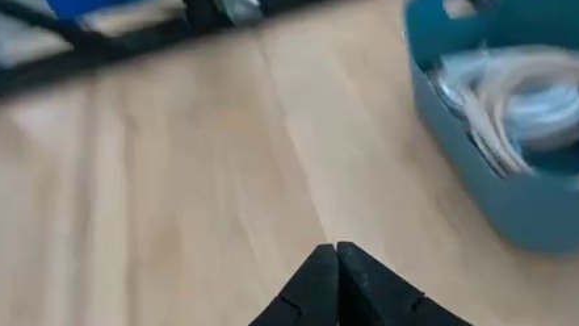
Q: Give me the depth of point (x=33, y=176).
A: Around 20.6 inches.
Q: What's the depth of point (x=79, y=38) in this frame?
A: Close to 23.9 inches.
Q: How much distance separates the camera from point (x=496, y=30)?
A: Approximately 18.0 inches.
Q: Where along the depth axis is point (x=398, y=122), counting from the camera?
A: Looks like 18.8 inches.
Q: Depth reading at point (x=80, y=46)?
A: Around 24.1 inches.
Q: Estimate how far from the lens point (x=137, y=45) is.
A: The camera is 25.0 inches from point (x=137, y=45).
